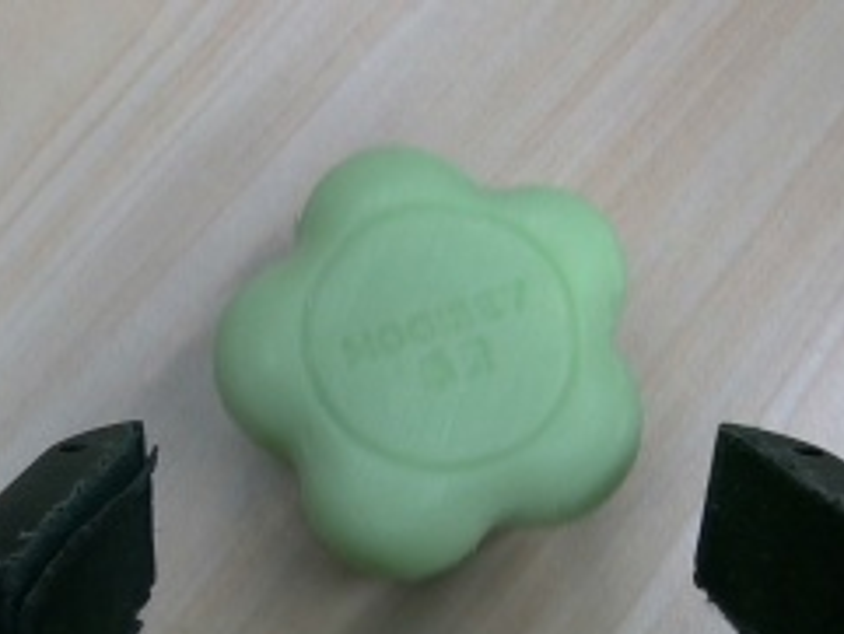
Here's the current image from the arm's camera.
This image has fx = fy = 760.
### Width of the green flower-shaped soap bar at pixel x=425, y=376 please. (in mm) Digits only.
60

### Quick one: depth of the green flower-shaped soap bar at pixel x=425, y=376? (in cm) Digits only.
10.5

